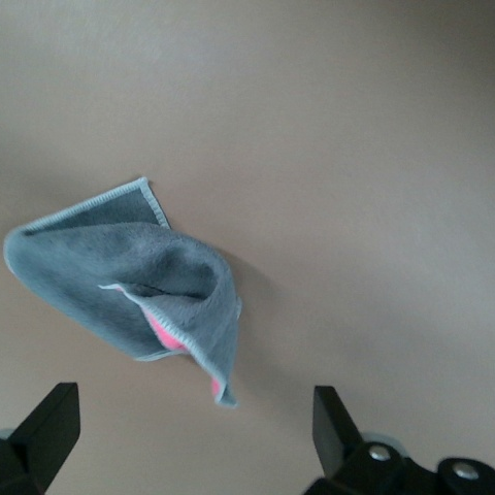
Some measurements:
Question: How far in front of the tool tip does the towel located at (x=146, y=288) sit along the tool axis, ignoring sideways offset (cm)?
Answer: 11.5

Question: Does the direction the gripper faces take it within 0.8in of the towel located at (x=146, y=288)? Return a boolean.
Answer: False

